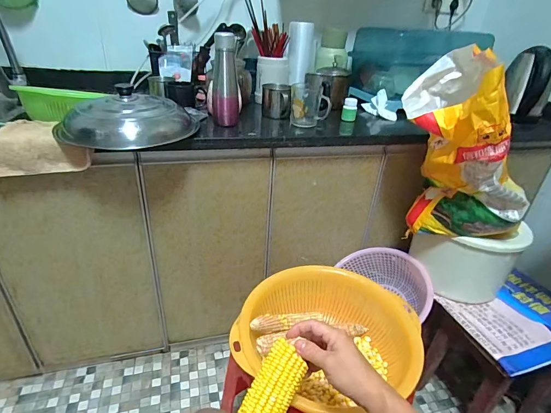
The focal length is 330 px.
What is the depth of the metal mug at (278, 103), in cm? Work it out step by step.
Endpoints: (276, 83), (276, 119)
Physical size ~ 10.5 cm
Size in the image = 119 - 83 = 36 px
Depth = focal length * physical size / size in the image = 330 * 10.5 / 36 = 96.2 cm
